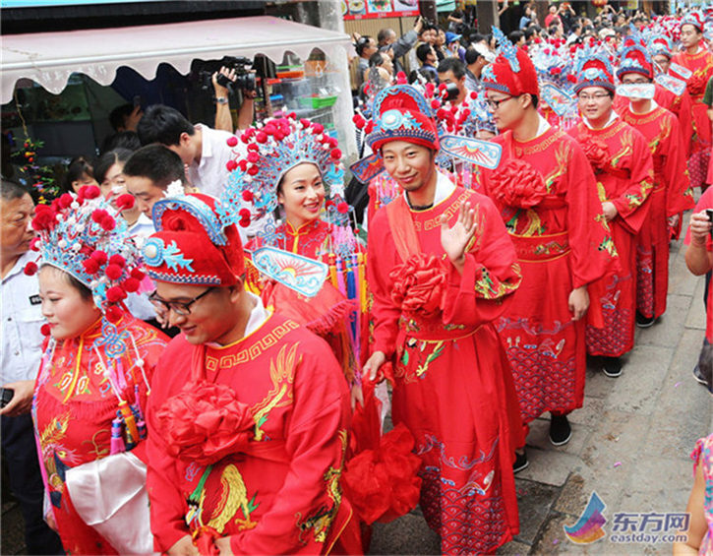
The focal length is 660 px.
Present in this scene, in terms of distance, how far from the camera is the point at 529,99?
141 inches

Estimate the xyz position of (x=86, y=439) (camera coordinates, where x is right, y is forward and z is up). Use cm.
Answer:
(-108, 262, -64)

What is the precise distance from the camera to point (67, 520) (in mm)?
2668

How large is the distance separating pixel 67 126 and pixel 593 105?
5.35 metres

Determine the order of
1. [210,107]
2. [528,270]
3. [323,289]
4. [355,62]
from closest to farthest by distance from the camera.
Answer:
[323,289] → [528,270] → [210,107] → [355,62]

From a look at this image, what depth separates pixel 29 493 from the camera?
3.34m

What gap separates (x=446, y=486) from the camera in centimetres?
272

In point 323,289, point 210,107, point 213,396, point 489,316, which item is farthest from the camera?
point 210,107

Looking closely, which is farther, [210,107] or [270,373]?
[210,107]

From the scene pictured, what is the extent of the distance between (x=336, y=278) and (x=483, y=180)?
1067mm

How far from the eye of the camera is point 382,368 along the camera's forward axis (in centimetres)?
286

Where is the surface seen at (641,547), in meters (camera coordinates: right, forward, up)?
(1.28, 2.96, -1.21)

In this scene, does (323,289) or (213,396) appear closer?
(213,396)

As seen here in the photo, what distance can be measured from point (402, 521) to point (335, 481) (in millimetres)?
1466

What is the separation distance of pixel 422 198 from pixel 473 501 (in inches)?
50.7

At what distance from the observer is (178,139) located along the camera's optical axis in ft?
15.1

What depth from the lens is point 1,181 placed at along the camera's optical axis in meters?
3.26

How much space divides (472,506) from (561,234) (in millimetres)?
1609

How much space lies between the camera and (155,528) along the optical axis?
7.12 ft

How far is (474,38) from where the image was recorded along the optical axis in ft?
33.4

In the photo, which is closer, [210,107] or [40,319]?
[40,319]

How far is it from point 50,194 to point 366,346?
3.68m

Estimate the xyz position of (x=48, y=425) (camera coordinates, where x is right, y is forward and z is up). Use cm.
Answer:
(-124, 267, -60)
